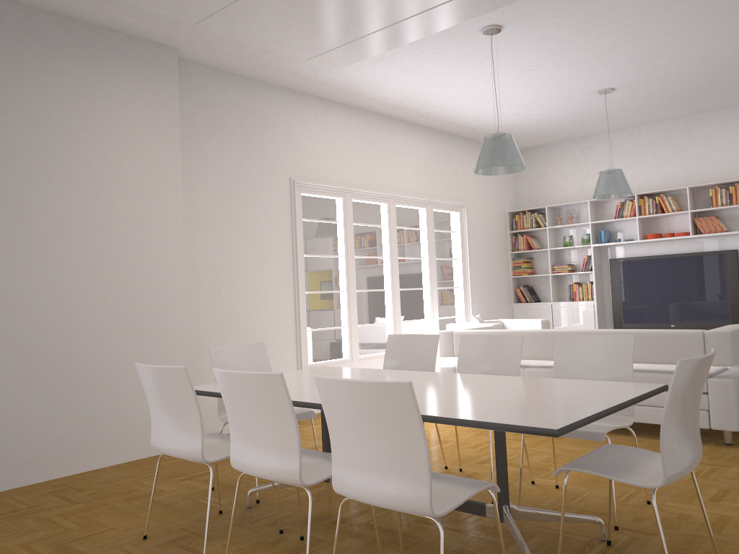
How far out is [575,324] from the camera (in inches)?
370

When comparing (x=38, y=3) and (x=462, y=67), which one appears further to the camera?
(x=462, y=67)

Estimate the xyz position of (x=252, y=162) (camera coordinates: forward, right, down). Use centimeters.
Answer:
(644, -118, -102)

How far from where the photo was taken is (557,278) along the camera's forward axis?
9847mm

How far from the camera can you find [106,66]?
517cm

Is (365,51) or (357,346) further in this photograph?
(357,346)

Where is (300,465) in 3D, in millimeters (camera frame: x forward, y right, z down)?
(2616, -282, 826)

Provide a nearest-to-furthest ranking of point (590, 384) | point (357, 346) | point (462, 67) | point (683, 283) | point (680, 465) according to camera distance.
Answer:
point (680, 465), point (590, 384), point (462, 67), point (357, 346), point (683, 283)

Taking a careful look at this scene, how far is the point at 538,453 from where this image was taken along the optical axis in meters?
4.75

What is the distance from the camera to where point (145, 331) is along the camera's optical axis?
526 centimetres

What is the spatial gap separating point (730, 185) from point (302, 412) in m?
6.87

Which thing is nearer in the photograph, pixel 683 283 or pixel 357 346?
pixel 357 346

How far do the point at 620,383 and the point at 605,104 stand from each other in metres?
5.76

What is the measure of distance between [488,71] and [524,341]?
2.85 metres

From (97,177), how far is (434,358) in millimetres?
2986

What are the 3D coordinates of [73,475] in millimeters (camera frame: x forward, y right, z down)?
(4724, -2182, 1567)

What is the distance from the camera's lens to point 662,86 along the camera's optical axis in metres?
7.41

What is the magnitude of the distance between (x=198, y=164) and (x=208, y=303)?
1.30 m

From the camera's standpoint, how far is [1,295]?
4.47 meters

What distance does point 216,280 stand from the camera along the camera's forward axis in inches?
237

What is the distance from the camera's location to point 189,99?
5.94 meters

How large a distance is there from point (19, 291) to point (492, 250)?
6.82 m

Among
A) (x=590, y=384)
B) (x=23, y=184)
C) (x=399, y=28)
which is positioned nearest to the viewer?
(x=590, y=384)
